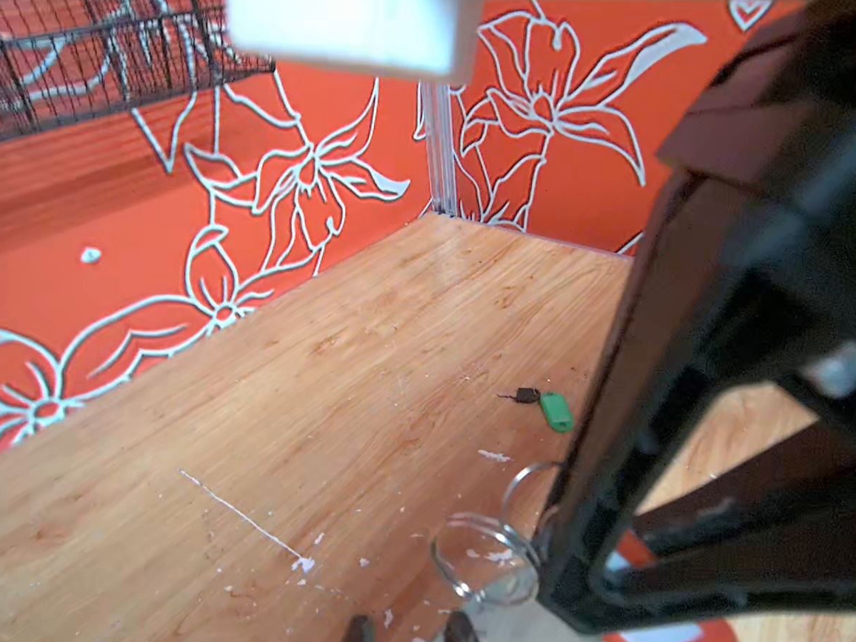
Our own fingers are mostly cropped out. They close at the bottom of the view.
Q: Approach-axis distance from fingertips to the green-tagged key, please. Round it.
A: 32 cm.
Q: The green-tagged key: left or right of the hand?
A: Right.
